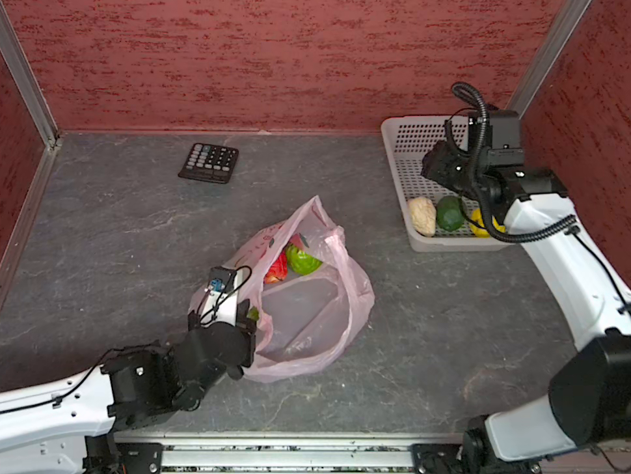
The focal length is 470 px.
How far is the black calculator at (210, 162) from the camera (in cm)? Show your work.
Actual size ≈ 12.6 cm
Endpoints: (184, 158), (235, 167)
Apparent size = √((235 - 184)² + (167 - 158)²) = 52 px
Depth = focal length · actual size / apparent size = 470 · 12.6 / 52 = 113.9 cm
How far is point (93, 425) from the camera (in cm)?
51.7
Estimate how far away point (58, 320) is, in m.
0.91
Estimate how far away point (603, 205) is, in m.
0.92
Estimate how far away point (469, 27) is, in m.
1.03
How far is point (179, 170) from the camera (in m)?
1.13
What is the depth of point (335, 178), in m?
1.16
